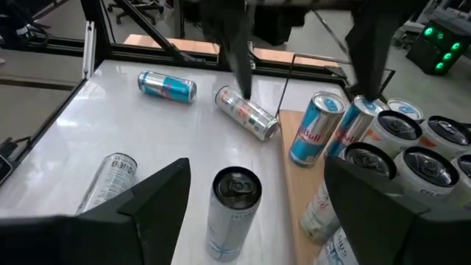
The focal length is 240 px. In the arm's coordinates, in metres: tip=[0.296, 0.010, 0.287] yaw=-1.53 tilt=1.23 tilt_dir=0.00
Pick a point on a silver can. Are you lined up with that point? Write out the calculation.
Silver can: pixel (257, 121)
Spot straight below the gripper: below the image
Offset right in the image ~ 0.065 m
Offset up in the image ~ 0.327 m
Image right, in the arm's axes = (cos(yaw), sin(yaw)) = (cos(-1.53), sin(-1.53)) = (0.041, -0.999)
Image up, in the arm's axes = (-sin(yaw), cos(yaw)) = (0.999, 0.041)
Move = offset right * image right + offset up * image up = 0.065 * (0.041, -0.999) + 0.327 * (0.999, 0.041) = (0.329, -0.052) m
New position = tip + move = (0.296, 0.010) + (0.329, -0.052) = (0.625, -0.042) m
Length of the move = sqrt(0.329**2 + (-0.052)**2) = 0.333 m
Lined up (within 0.02 m)? 0.333 >= 0.02, so no
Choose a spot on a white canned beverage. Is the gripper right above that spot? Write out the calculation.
White canned beverage: pixel (393, 133)
Spot straight below the gripper: below the image
Offset right in the image ~ 0.195 m
Offset up in the image ~ 0.146 m
Image right, in the arm's axes = (cos(yaw), sin(yaw)) = (cos(-1.53), sin(-1.53)) = (0.041, -0.999)
Image up, in the arm's axes = (-sin(yaw), cos(yaw)) = (0.999, 0.041)
Move = offset right * image right + offset up * image up = 0.195 * (0.041, -0.999) + 0.146 * (0.999, 0.041) = (0.154, -0.189) m
New position = tip + move = (0.296, 0.010) + (0.154, -0.189) = (0.450, -0.179) m
Length of the move = sqrt(0.154**2 + (-0.189)**2) = 0.244 m
Lined up (within 0.02 m)? 0.244 >= 0.02, so no
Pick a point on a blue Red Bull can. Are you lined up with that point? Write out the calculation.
Blue Red Bull can: pixel (326, 107)
Spot straight below the gripper: below the image
Offset right in the image ~ 0.137 m
Offset up in the image ~ 0.218 m
Image right, in the arm's axes = (cos(yaw), sin(yaw)) = (cos(-1.53), sin(-1.53)) = (0.041, -0.999)
Image up, in the arm's axes = (-sin(yaw), cos(yaw)) = (0.999, 0.041)
Move = offset right * image right + offset up * image up = 0.137 * (0.041, -0.999) + 0.218 * (0.999, 0.041) = (0.223, -0.128) m
New position = tip + move = (0.296, 0.010) + (0.223, -0.128) = (0.519, -0.118) m
Length of the move = sqrt(0.223**2 + (-0.128)**2) = 0.257 m
Lined up (within 0.02 m)? 0.257 >= 0.02, so no
